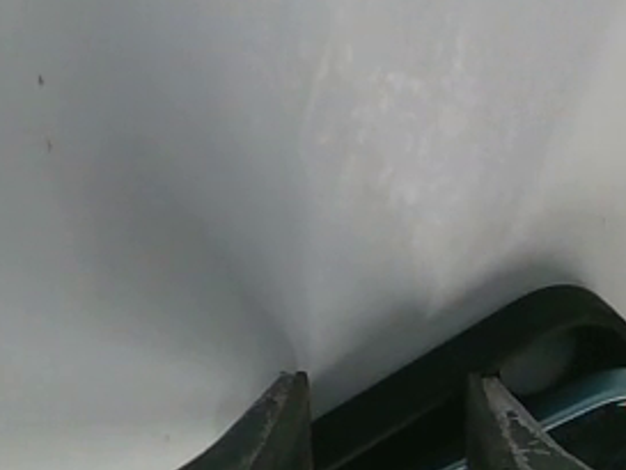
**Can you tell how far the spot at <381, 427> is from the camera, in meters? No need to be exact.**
0.15 meters

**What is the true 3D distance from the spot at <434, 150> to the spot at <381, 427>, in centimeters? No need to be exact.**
5 centimeters

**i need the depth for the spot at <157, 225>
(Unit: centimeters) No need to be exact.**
13 centimeters

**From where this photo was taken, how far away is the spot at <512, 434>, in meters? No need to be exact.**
0.11 meters

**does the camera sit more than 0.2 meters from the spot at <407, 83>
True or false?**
false

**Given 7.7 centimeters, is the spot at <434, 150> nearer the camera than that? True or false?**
false

